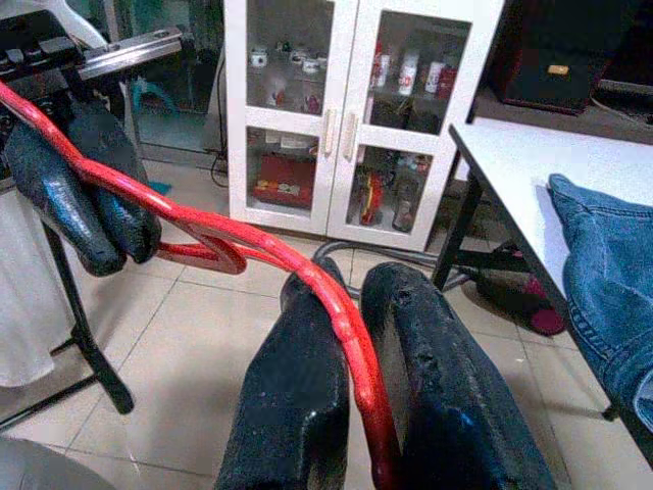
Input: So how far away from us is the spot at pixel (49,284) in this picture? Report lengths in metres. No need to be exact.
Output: Depth: 0.85 m.
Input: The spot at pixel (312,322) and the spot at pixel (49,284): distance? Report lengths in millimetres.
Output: Roughly 969 mm.
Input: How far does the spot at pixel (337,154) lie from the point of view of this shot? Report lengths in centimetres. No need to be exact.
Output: Roughly 128 cm.
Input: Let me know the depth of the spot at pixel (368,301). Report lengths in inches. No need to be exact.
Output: 3 in.
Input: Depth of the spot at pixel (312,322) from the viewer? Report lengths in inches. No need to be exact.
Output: 3 in, roughly.
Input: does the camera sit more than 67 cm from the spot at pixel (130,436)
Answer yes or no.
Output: yes
